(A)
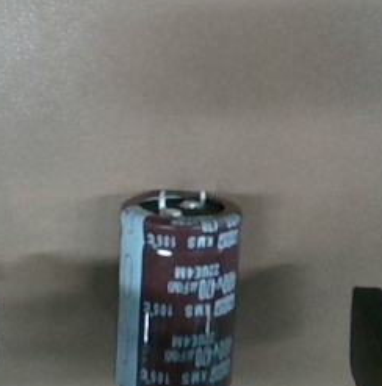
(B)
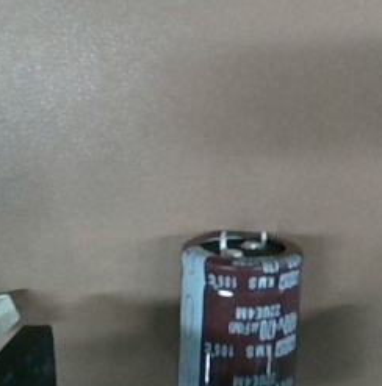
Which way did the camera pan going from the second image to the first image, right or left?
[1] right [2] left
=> 1
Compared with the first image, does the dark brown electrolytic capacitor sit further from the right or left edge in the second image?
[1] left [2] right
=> 1
